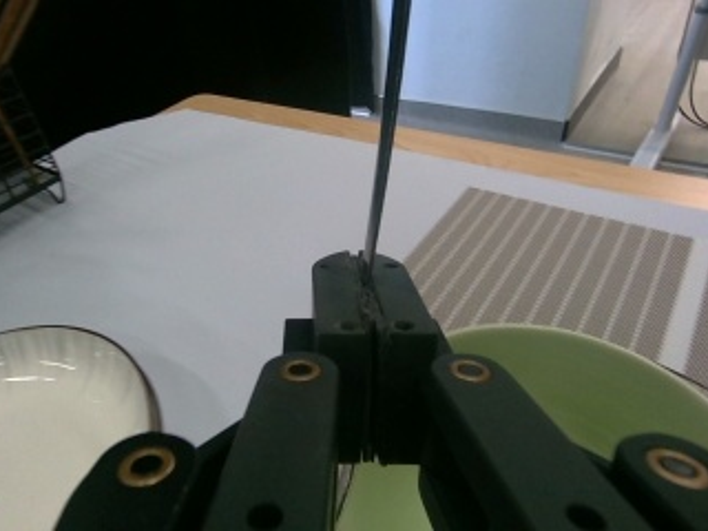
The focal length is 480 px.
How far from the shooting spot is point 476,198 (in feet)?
1.264

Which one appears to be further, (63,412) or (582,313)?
(582,313)

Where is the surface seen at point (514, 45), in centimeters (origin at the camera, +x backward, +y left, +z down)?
(-162.9, -52.6, -72.8)

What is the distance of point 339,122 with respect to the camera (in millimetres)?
555

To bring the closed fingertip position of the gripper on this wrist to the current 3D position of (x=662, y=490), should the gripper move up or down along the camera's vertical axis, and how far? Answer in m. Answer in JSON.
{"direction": "down", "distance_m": 0.017}

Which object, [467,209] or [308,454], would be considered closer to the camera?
[308,454]

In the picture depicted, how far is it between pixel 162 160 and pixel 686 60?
164.1cm

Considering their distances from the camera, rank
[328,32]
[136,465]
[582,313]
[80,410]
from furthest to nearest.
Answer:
[328,32] → [582,313] → [80,410] → [136,465]

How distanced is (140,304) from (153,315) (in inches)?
0.73

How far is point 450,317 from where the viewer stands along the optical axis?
0.956 feet

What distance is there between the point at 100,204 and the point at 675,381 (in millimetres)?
447

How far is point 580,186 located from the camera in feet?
1.259

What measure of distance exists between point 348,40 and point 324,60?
96mm

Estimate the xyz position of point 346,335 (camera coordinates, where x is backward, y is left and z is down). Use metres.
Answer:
(-0.076, 0.001, 0.011)

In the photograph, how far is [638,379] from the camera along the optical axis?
0.170 meters

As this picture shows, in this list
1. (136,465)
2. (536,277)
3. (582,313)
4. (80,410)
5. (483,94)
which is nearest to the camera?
(136,465)

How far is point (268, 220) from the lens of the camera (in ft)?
1.277

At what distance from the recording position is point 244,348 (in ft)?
0.934

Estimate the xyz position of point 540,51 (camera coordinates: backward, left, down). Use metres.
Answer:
(-1.601, -0.600, -0.692)

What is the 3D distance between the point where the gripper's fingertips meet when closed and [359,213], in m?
0.274

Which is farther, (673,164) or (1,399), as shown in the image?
(673,164)

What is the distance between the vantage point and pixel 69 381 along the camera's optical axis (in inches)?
9.86

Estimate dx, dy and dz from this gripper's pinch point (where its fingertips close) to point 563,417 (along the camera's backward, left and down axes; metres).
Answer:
(-0.081, -0.081, 0.053)

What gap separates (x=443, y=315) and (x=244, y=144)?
0.310m

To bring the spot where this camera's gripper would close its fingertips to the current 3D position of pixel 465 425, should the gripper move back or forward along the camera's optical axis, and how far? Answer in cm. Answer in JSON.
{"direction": "back", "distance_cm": 5.4}

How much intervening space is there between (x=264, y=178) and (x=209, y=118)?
181 mm

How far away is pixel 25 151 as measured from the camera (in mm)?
418
